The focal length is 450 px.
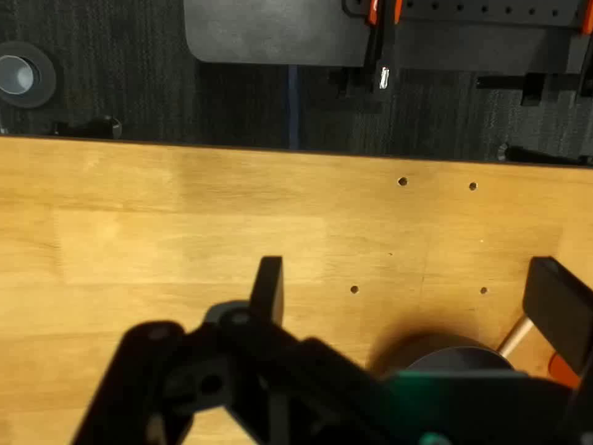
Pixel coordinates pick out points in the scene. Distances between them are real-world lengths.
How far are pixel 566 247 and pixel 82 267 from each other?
54.1 cm

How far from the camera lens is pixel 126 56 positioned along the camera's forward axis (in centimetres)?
120.3

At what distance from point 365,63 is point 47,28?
1.043 m

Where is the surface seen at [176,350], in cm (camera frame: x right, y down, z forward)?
(-2.7, 2.9, 10.3)

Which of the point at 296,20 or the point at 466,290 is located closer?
the point at 296,20

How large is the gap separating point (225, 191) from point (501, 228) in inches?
12.36

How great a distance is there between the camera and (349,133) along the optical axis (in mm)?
1310

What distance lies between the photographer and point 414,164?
0.479 metres

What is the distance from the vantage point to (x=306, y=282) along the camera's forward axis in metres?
0.507

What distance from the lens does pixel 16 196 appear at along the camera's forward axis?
45.2 cm

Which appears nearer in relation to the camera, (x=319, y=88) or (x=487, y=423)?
(x=487, y=423)

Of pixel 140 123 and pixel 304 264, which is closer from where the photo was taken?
pixel 304 264

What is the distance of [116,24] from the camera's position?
46.39 inches

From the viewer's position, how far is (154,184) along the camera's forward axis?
46.1 cm

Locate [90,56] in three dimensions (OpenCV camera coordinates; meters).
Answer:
(-0.525, -0.424, 1.196)

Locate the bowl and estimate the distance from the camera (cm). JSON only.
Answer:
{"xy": [461, 359], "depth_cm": 48.5}

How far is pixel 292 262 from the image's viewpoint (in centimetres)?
49.8

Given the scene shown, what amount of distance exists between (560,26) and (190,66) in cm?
96.9
